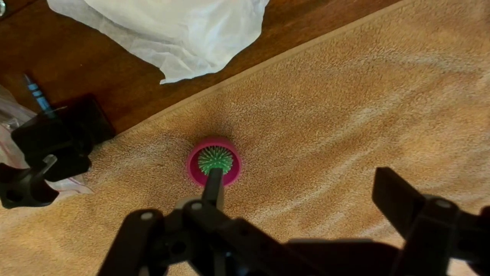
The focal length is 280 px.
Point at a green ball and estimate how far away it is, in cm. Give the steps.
Position in the image: (215, 157)
Edges: (198, 161), (232, 160)
Size in the image = √((232 − 198)² + (161 − 160)²) = 34 px
Physical size ≈ 3.8 cm
Depth = focal length × physical size ÷ size in the image = 280 × 3.8 ÷ 34 = 31.3 cm
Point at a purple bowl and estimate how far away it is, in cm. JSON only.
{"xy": [192, 169], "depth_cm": 30.4}
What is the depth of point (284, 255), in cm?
7.8
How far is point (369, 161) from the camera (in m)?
0.355
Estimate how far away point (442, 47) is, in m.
0.294
